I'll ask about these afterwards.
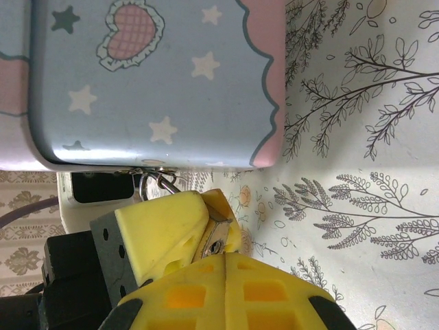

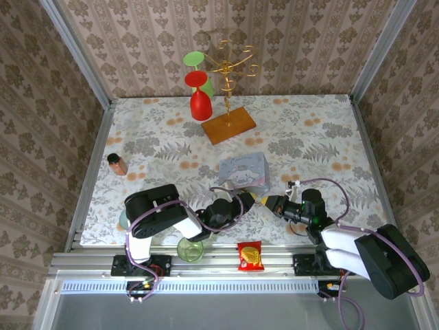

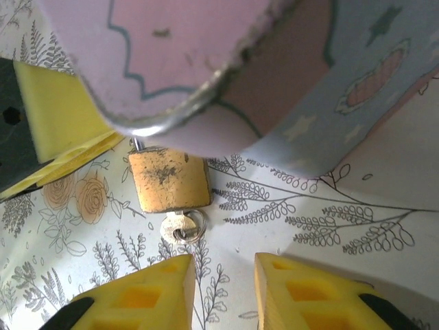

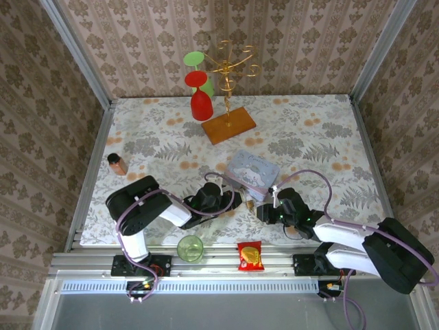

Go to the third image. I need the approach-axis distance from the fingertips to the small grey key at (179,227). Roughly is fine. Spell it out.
one inch
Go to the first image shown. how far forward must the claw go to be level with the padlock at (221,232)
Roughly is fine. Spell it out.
one inch
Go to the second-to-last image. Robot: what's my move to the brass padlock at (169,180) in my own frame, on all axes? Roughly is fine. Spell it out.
one inch left / one inch up / one inch forward
